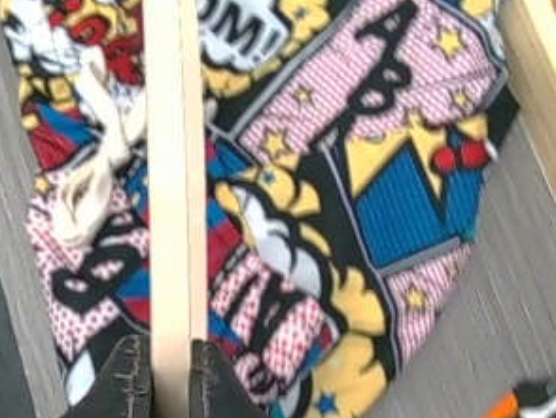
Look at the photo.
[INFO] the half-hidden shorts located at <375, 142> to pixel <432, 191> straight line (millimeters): 44
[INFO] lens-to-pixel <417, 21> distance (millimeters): 444
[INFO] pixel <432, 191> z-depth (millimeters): 445
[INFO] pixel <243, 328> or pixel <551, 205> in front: pixel <243, 328>
